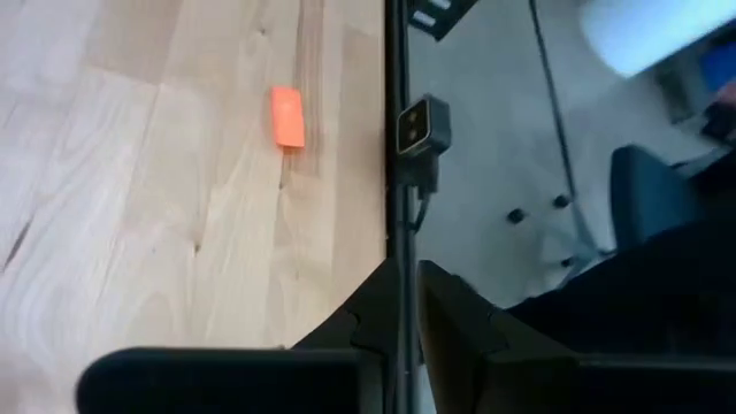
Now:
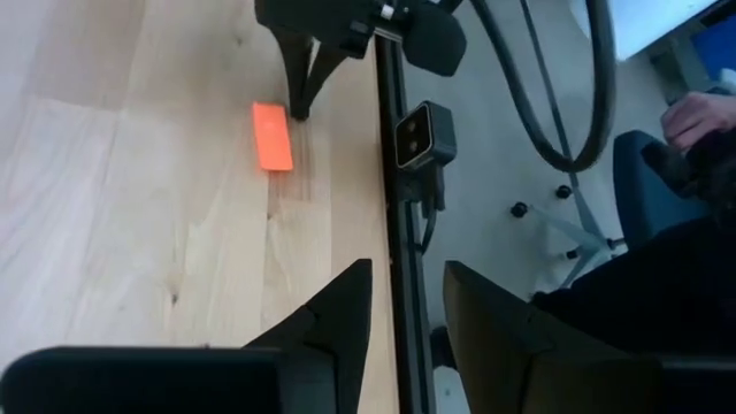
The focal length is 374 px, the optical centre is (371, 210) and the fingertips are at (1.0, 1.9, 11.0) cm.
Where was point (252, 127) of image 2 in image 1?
[271, 106]
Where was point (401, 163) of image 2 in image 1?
[401, 150]
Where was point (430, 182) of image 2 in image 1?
[426, 167]
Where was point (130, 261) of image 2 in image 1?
[162, 212]
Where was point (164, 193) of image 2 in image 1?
[193, 157]
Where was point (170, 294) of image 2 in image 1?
[194, 244]
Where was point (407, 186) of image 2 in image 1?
[406, 171]
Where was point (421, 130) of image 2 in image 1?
[420, 120]
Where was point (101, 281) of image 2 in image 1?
[138, 226]
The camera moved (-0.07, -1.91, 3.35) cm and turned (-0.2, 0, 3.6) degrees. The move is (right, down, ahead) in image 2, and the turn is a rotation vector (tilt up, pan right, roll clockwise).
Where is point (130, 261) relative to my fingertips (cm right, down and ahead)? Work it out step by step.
In image 1: (162, 212)
Lens distortion: small
With the camera's turn undone = (162, 212) rotated by (0.2, 0, -3.6) degrees = (163, 224)
Parallax in y = 224 - 261 = -37 px
Pixels from centre = 224 - 210 = 14 px
Depth = (focal length · move down - pixels from centre · move ahead) / parallax = (374 · (-1.91) - 14 · 3.35) / (-37) = (-714.34 - 46.9) / (-37) = -761.24 / (-37) = 20.6 cm
Right of the camera = (x - centre x) · depth / focal length = (130 - 371) · 20.6 / 374 = -13.3 cm
Down from the camera = (y - centre y) · depth / focal length = (261 - 210) · 20.6 / 374 = 2.8 cm
From the fingertips = (right, down, depth) - fingertips = (-13.3, 2.8, 20.6) - (1.0, 1.9, 11.0) = (-14.3, 0.9, 9.6) cm
Is that point where the fingertips would close? no
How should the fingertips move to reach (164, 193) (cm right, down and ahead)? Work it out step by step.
In image 1: (193, 157)
Lens distortion: small
With the camera's turn undone = (193, 157) rotated by (0.2, 0, -3.6) degrees = (190, 167)
Parallax in x = 190 - 164 = 26 px
Pixels from centre = 190 - 371 = -181 px
Depth = (focal length · move right - pixels from centre · move ahead) / parallax = (374 · (-0.07) - (-181) · 3.35) / 26 = (-26.18 - (-606.35)) / 26 = 580.17 / 26 = 22.3 cm
Right of the camera ≈ -12.5 cm
Down from the camera ≈ -1.0 cm
From the fingertips = (right, down, depth) - fingertips = (-12.5, -1.0, 22.3) - (1.0, 1.9, 11.0) = (-13.5, -2.9, 11.3) cm
Is that point where the fingertips would close? no
